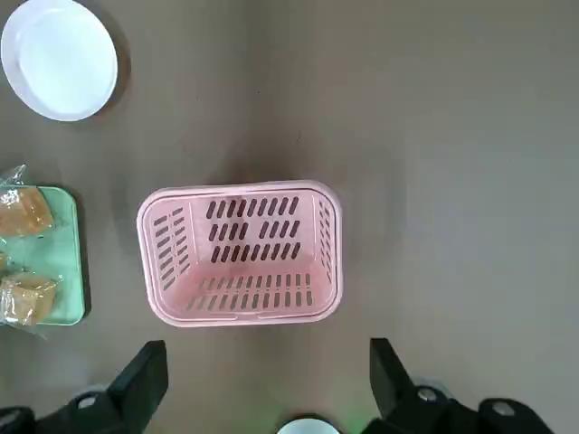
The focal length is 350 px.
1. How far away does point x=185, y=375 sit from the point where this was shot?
Around 69.1 centimetres
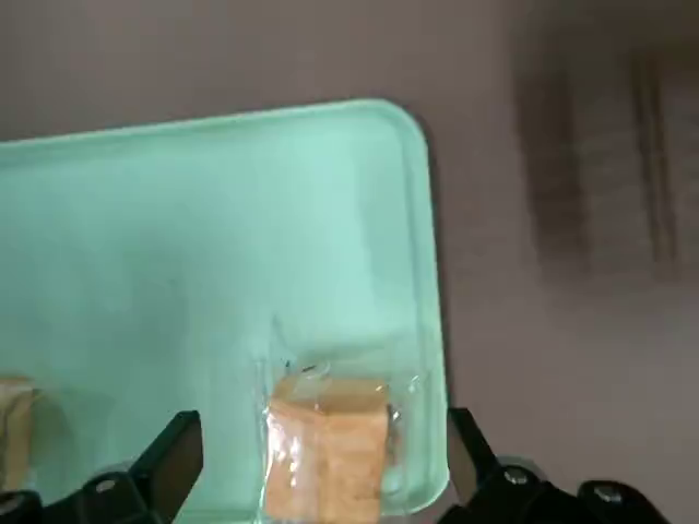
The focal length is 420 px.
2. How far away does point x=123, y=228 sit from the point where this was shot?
Around 27.4 centimetres
